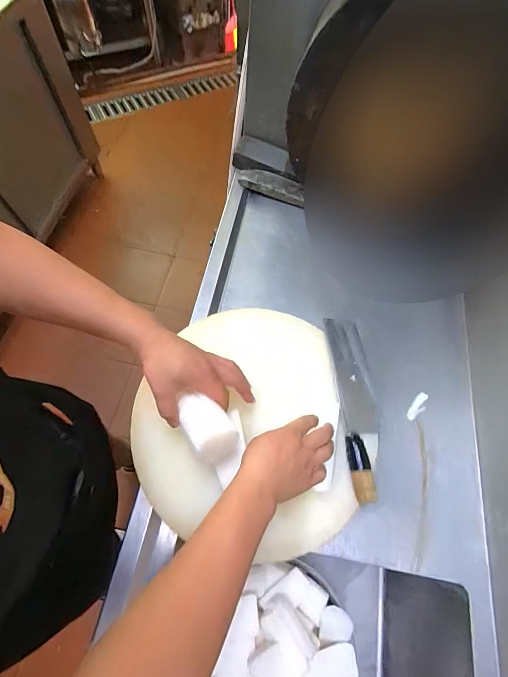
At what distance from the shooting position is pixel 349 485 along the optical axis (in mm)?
474

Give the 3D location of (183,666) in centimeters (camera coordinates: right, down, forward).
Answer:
(-5.6, 26.1, 25.6)

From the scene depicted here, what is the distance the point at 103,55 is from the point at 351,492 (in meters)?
2.870

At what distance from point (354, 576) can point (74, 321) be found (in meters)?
0.784

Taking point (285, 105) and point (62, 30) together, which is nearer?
point (285, 105)

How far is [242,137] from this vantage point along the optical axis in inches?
32.02

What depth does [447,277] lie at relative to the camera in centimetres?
59.5

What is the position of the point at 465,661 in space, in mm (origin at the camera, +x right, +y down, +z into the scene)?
(397, 607, 607)

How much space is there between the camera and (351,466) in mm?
487

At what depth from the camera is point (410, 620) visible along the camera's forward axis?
2.188ft

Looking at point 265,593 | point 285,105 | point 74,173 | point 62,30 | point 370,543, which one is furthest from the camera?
point 62,30

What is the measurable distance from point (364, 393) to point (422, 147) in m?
0.476

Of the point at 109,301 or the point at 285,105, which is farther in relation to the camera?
the point at 285,105

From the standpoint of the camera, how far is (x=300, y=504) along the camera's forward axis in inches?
18.71

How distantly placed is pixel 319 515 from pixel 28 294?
479mm

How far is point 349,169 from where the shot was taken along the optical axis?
701 millimetres

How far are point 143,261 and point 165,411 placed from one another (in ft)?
4.922

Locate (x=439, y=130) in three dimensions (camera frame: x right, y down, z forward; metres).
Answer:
(0.331, -0.371, 0.575)

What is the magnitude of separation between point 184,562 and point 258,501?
9.3 cm

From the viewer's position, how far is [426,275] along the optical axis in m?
0.624

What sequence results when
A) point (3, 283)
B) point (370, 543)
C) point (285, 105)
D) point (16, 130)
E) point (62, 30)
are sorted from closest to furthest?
point (3, 283) < point (370, 543) < point (285, 105) < point (16, 130) < point (62, 30)

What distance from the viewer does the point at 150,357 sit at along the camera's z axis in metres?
0.401
